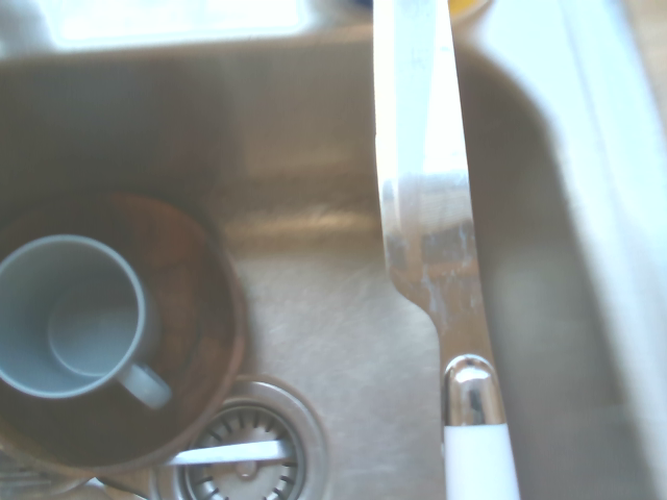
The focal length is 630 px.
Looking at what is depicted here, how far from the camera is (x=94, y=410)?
1.333ft

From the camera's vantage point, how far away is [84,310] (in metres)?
0.42

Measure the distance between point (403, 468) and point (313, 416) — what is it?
0.07 metres

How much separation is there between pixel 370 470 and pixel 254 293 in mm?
138

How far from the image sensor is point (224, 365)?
396mm

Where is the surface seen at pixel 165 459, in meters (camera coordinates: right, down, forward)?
(-0.098, 0.125, 0.369)

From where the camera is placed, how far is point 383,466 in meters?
0.41

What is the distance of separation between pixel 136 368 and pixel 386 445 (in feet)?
0.55

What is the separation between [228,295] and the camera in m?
0.41

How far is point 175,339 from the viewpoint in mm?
414

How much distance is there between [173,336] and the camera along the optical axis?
16.32 inches

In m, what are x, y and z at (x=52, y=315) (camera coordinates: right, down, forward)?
(-0.184, 0.046, 0.415)

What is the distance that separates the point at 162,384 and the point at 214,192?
147mm

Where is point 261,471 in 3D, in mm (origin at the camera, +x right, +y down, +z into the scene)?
(-47, 146, 407)

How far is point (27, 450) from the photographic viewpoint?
377 millimetres

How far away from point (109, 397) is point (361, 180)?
0.22 metres

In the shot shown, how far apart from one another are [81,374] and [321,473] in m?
0.17

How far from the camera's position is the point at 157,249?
420 mm
